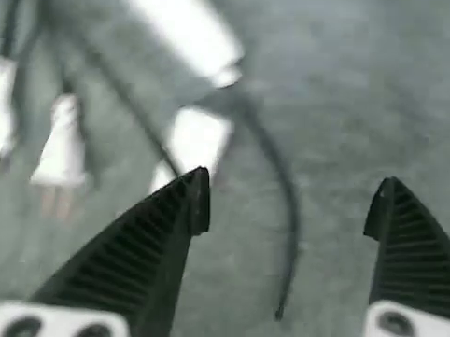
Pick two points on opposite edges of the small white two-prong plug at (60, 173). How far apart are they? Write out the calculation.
True size ≈ 4.6 cm
Opposite edges: (50, 207), (79, 115)
Size in pixels = √((79 − 50)² + (207 − 115)²) = 96 px
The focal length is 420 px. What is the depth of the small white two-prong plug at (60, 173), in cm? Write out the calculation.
Distance from the camera = focal length × true size / size in pixels = 420 × 4.6 / 96 = 20.1 cm
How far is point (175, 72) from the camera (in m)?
0.203
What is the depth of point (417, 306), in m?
0.078
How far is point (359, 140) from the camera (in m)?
0.218
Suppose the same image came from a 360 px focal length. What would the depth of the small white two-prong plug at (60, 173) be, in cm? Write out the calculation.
Distance from the camera = focal length × true size / size in pixels = 360 × 4.6 / 96 = 17.2 cm
